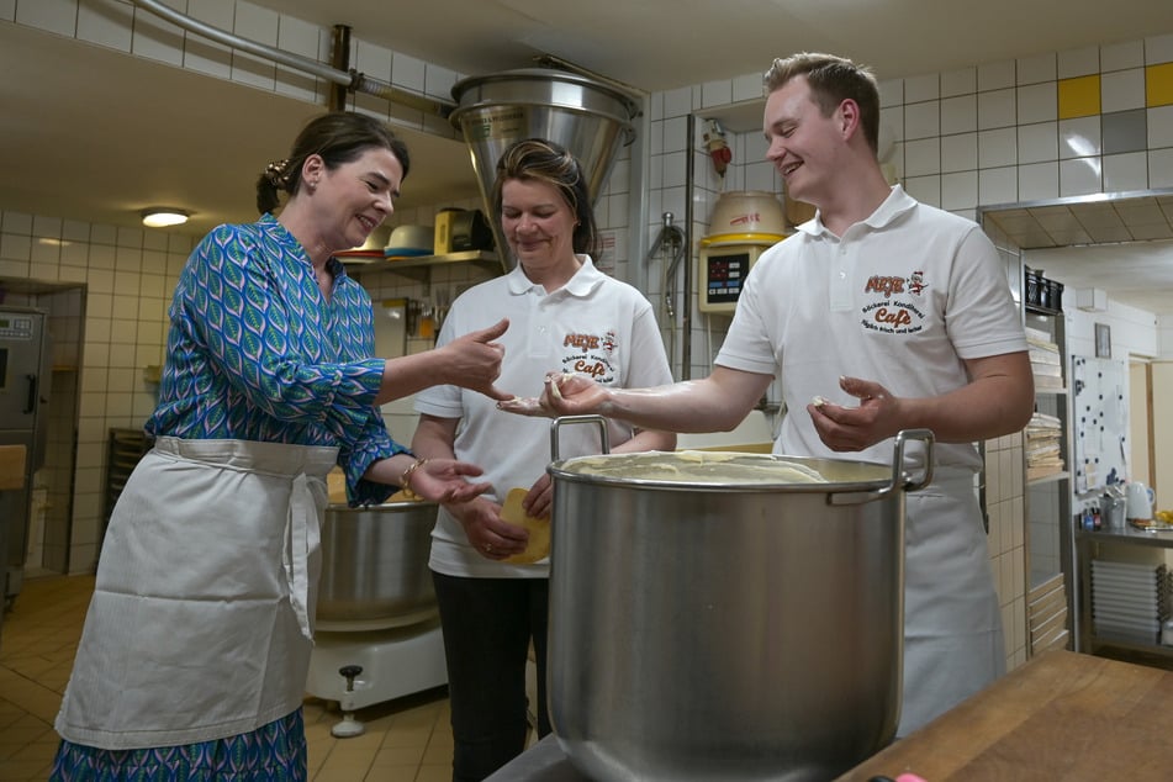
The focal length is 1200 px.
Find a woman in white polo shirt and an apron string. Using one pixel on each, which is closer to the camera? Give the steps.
Woman in white polo shirt: at (521, 445), depth: about 209.3 cm
Apron string: at (301, 549), depth: about 188.2 cm
Depths: 188.2 < 209.3
Closer: apron string
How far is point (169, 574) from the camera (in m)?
1.773
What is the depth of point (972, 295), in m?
1.735
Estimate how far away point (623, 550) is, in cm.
117.3
